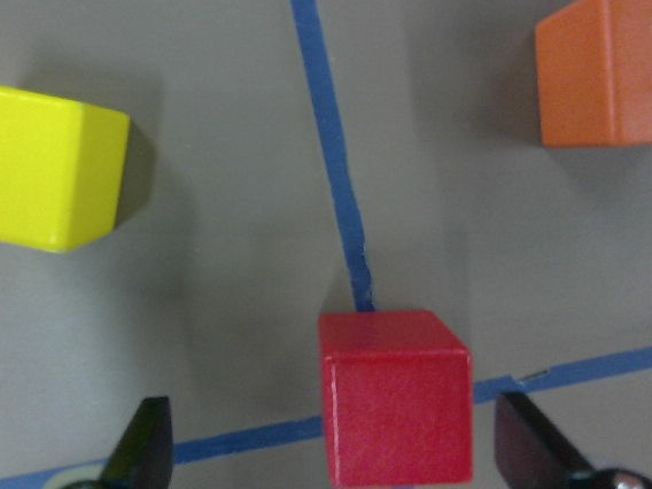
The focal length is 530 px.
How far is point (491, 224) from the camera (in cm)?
21.7
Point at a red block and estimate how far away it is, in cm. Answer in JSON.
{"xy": [397, 403], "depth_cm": 17.7}
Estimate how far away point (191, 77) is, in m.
0.212
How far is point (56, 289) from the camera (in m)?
0.224
